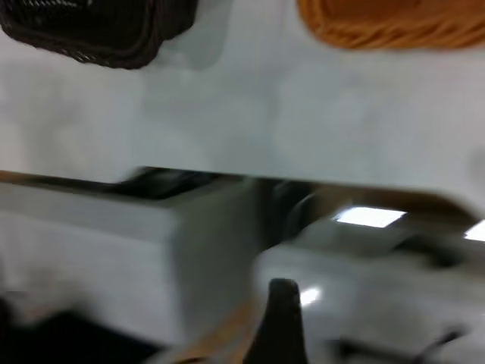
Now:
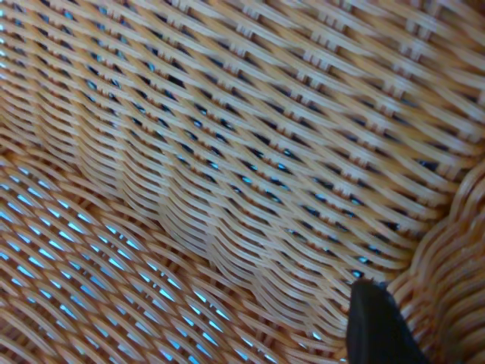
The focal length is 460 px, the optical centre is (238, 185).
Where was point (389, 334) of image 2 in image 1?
on the gripper
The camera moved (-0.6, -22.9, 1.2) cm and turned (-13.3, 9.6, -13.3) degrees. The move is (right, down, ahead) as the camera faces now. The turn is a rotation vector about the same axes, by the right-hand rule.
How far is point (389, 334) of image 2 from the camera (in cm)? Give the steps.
In image 1: it moves with the camera, so can't triangulate
Estimated depth ≈ 9.6 cm
